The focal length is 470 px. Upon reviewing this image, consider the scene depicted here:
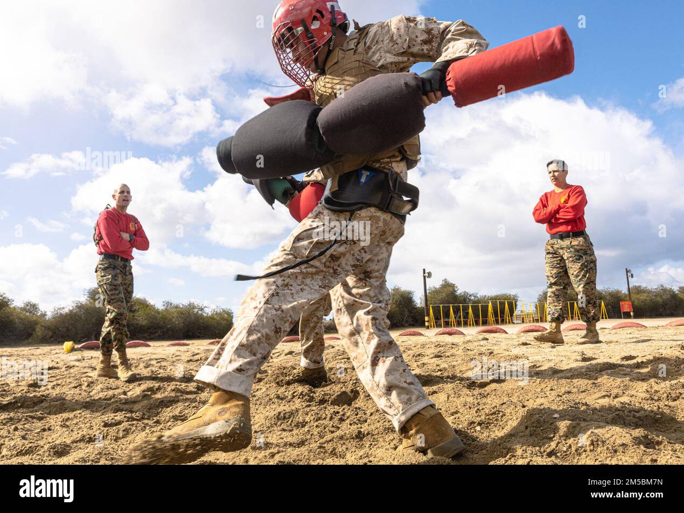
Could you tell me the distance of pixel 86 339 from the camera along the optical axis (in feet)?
58.6

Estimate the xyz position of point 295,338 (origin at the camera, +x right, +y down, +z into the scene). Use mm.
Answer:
(-1031, 1818, 10279)

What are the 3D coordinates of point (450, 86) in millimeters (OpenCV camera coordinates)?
(478, -745, 2046)

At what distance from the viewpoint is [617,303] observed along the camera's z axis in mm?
34724

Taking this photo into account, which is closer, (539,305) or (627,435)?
(627,435)

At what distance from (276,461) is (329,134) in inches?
62.1

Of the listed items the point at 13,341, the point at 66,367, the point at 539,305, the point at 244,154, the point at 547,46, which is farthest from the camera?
the point at 539,305

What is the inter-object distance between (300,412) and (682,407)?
227 centimetres

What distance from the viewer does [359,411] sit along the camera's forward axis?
3053 millimetres

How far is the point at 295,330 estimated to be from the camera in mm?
15013

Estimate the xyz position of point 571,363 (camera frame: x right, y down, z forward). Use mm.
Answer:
(1965, 919, 4000)

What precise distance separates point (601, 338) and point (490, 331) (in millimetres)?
3073

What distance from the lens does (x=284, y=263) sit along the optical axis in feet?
7.25

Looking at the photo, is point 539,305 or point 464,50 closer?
point 464,50

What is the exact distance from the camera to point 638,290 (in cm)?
3742

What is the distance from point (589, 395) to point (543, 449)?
1.00 meters

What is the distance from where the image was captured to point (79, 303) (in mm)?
18934

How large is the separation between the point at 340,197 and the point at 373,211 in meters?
0.18

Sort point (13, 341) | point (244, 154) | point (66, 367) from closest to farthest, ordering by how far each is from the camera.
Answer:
point (244, 154) → point (66, 367) → point (13, 341)

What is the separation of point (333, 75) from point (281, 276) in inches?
45.8

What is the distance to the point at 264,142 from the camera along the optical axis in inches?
88.9

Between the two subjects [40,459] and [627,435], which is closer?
[627,435]

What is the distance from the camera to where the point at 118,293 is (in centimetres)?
546
